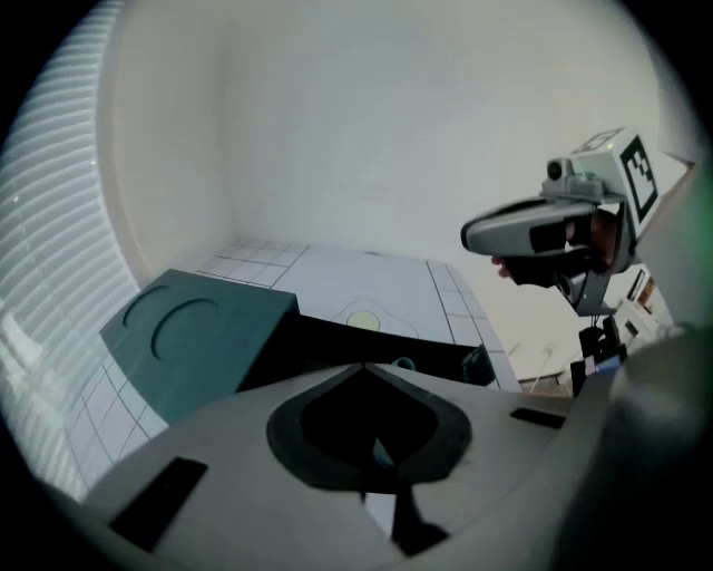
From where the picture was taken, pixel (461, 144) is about 24.3 centimetres away.
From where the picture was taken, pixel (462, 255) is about 37.1 centimetres away.
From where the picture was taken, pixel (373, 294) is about 27.3 centimetres away.
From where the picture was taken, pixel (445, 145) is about 25.1 centimetres away.
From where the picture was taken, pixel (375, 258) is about 37.4 centimetres away.
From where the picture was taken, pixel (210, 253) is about 32.1 centimetres away.
